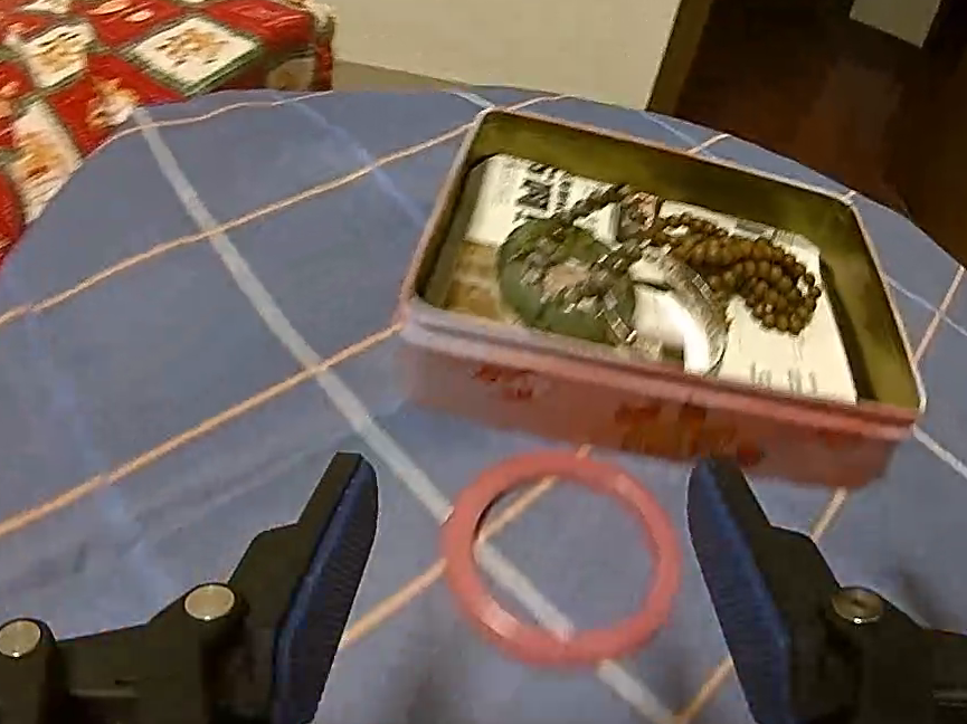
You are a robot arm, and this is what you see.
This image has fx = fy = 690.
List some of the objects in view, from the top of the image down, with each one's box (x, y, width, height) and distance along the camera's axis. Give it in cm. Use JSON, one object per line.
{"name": "pink metal tin box", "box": [397, 111, 525, 376], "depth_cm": 22.5}
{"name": "green bangle", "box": [499, 219, 137, 125], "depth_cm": 29.0}

